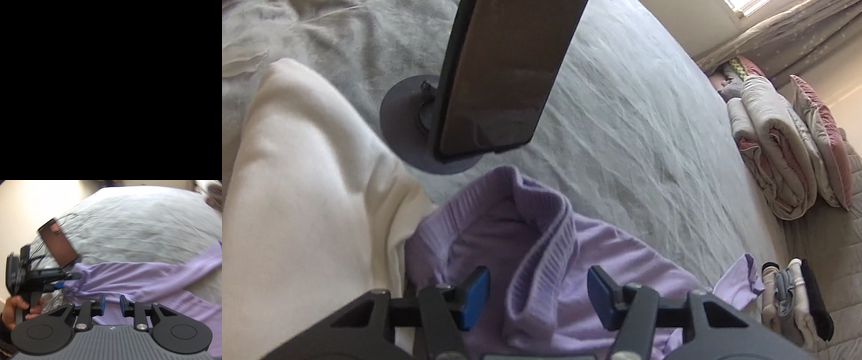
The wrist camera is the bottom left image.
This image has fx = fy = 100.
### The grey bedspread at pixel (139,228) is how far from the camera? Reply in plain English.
The depth at the grey bedspread at pixel (139,228) is 0.370 m.

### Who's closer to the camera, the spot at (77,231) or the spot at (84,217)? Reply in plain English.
In the comparison between the spot at (77,231) and the spot at (84,217), the closer to the camera is the spot at (77,231).

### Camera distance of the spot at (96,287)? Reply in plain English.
The depth of the spot at (96,287) is 0.278 m.

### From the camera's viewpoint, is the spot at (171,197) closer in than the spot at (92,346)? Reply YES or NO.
NO

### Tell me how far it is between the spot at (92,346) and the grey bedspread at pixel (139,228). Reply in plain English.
Straight-line distance, the spot at (92,346) to the grey bedspread at pixel (139,228): 0.406 m.

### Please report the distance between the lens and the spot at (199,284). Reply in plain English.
The distance from the camera to the spot at (199,284) is 0.181 m.

